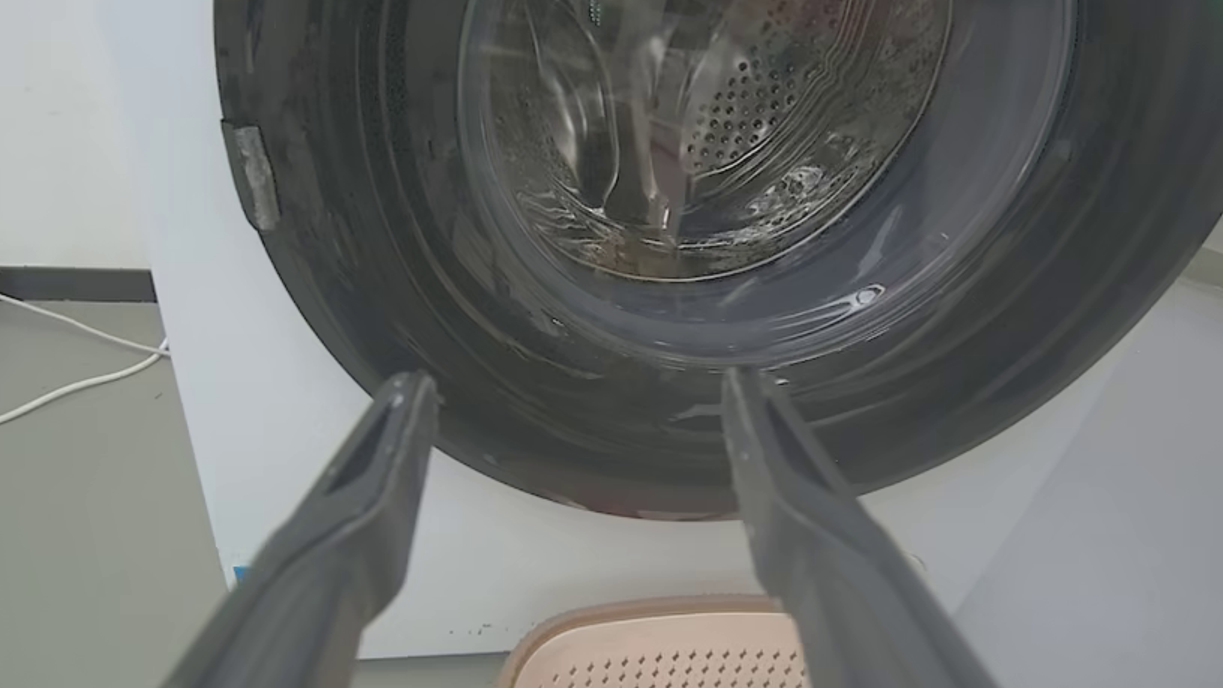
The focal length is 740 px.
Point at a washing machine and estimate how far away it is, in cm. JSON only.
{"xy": [630, 110], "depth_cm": 41.5}
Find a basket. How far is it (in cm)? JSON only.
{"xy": [630, 664], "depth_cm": 54.4}
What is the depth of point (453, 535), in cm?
52.9
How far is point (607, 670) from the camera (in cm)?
54.1
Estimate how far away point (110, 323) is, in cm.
101.6
